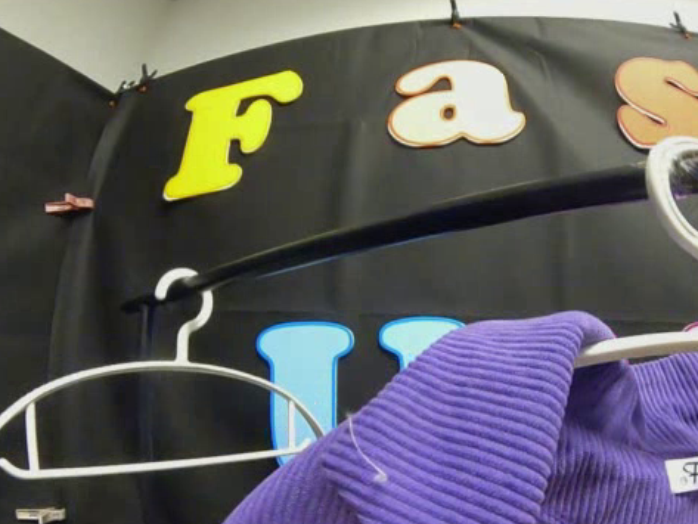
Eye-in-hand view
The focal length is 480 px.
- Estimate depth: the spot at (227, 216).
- Around 0.844 m
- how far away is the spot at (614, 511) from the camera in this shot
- Around 0.127 m
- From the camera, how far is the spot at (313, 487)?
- Around 0.125 m
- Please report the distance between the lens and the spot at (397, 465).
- Around 0.102 m
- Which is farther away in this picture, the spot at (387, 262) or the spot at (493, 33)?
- The spot at (493, 33)
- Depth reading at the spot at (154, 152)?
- Around 0.970 m
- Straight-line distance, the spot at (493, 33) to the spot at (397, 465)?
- Around 1.011 m
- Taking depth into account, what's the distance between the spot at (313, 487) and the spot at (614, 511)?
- Around 0.110 m
